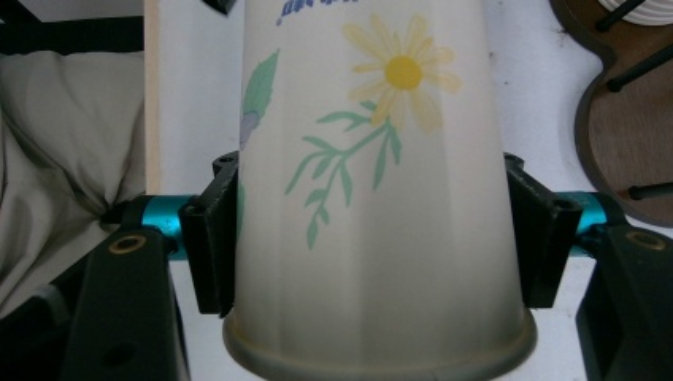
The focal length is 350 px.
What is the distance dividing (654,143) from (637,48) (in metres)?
0.058

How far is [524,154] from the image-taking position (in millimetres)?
206

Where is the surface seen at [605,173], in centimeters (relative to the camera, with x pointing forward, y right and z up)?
(19.3, 15.2, 0.9)

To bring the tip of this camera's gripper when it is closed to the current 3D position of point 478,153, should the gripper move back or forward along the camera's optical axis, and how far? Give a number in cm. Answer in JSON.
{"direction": "back", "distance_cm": 5.4}

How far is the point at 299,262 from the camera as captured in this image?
0.178ft

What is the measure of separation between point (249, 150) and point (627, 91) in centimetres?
23.7

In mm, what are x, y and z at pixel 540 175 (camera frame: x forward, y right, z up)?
(204, 122, 9)

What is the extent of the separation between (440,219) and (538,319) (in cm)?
18.5

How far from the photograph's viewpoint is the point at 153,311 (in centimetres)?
4.9

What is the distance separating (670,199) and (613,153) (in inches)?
1.51

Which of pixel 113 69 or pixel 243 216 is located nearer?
pixel 243 216

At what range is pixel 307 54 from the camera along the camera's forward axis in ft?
0.178

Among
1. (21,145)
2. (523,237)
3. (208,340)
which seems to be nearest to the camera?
(523,237)

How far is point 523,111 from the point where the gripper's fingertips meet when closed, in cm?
15.4

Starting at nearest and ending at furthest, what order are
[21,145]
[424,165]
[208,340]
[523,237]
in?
[424,165] < [523,237] < [208,340] < [21,145]

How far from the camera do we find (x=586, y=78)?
0.212 metres

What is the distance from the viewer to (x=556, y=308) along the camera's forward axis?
19.4 centimetres

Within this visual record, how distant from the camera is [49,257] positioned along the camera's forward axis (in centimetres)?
34.7

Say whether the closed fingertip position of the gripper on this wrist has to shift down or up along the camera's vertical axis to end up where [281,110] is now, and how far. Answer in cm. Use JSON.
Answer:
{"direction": "up", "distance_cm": 1.9}

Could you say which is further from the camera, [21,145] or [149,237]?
[21,145]

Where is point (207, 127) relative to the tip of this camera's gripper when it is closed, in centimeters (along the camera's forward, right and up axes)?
(9.9, -8.8, 4.5)

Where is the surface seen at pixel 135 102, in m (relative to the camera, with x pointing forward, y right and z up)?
(0.354, -0.206, 0.090)

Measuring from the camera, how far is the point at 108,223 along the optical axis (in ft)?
1.263

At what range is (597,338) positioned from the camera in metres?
0.061

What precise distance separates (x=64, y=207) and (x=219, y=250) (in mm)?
389

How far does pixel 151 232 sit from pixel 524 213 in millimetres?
76

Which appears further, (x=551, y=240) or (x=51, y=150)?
(x=51, y=150)
